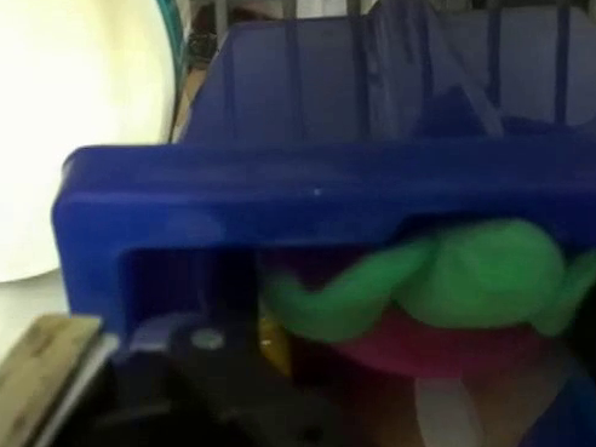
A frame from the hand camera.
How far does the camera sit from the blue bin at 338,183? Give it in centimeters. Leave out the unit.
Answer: 13.9
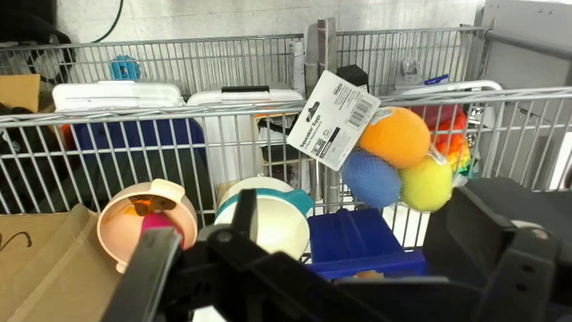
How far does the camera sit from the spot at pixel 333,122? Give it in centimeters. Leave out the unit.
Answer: 42.1
